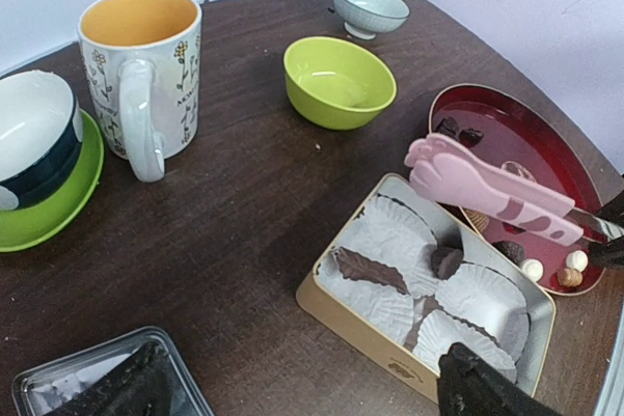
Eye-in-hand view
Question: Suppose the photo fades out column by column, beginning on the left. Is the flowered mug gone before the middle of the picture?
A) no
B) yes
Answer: B

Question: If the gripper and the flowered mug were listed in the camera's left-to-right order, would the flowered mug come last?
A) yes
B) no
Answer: B

